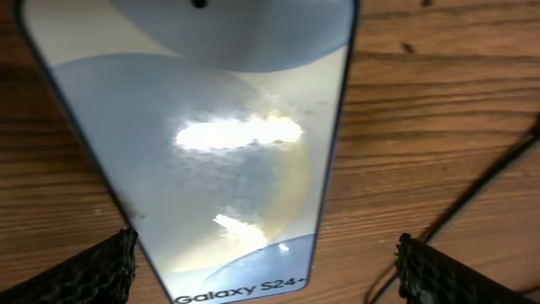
From the fingertips, the distance to the phone comes to 6.0 cm.
